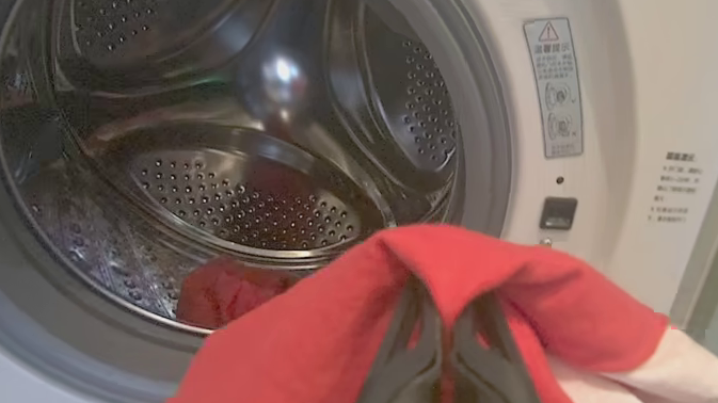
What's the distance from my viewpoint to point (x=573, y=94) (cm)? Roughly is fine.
28cm
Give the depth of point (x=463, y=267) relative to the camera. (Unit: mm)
89mm
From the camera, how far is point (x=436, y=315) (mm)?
85mm
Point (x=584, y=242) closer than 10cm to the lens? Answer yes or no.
no
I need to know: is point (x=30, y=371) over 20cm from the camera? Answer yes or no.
yes
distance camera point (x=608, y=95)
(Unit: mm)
274mm
